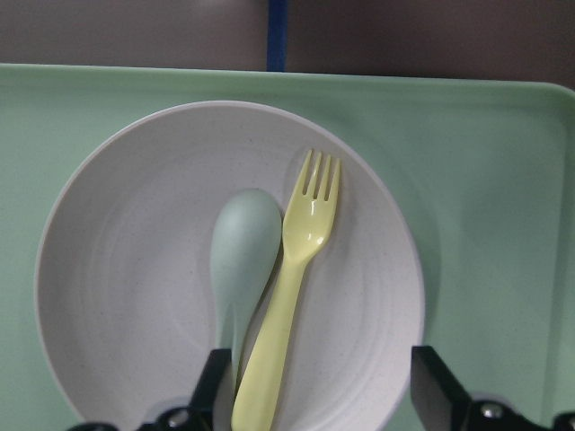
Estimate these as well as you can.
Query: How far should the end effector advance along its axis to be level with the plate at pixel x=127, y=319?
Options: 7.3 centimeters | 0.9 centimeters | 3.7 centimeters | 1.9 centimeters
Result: 7.3 centimeters
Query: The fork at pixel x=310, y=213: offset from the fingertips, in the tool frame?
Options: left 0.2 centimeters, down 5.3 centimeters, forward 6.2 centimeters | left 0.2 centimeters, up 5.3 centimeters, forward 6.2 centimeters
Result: left 0.2 centimeters, up 5.3 centimeters, forward 6.2 centimeters
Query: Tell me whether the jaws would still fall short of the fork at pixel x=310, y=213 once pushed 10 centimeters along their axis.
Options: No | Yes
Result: No
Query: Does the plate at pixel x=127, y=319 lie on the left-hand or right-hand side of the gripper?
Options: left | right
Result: left
